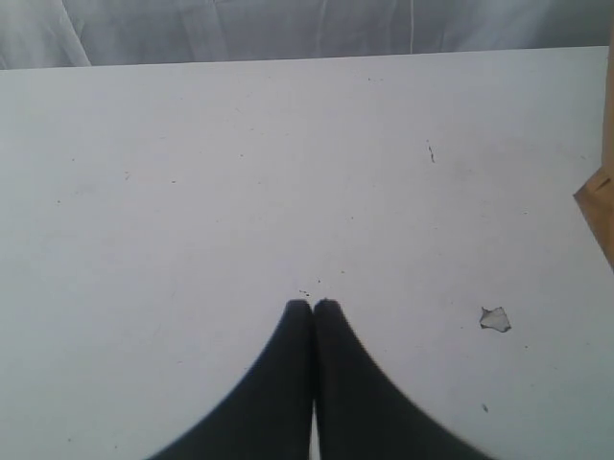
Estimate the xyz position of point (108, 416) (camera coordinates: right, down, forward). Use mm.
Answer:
(-124, 131, 301)

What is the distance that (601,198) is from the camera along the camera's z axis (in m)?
0.396

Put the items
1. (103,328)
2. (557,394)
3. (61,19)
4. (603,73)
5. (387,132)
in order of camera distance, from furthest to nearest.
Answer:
(61,19), (603,73), (387,132), (103,328), (557,394)

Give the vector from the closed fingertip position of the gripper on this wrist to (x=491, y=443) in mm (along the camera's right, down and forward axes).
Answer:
(106, 104, 156)

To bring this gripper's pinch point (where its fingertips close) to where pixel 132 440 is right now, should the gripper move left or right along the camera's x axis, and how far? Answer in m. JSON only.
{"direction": "left", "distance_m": 0.106}

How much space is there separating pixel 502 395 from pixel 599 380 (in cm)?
6.4

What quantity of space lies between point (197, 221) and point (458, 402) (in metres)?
0.264

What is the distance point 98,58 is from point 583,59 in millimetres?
721

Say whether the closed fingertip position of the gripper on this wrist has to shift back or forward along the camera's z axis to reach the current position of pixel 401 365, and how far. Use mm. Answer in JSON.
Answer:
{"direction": "forward", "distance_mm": 197}

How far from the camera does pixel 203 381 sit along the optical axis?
315mm

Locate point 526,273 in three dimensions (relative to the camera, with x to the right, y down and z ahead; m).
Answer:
(0.172, 0.051, 0.371)

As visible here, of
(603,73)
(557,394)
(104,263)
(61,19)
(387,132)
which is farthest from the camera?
(61,19)

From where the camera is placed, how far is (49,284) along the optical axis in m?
0.390

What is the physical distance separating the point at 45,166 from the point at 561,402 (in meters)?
0.524

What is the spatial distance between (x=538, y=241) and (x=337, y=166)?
0.657ft

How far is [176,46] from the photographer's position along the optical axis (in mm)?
750

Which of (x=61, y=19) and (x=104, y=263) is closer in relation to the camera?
(x=104, y=263)

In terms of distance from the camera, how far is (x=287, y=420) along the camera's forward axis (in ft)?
0.224

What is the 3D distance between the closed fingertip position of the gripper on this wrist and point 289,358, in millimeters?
33

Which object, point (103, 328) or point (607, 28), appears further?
point (607, 28)

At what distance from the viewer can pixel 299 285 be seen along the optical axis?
37.3 centimetres

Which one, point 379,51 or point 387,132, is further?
point 379,51

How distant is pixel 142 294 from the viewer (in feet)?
1.232

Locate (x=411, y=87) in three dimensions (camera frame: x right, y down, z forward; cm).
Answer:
(13.7, -15.7, 61.6)

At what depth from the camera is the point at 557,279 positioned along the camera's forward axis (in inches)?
14.37

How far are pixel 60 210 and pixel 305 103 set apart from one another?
30.4 cm

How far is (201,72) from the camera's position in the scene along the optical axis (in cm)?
68.3
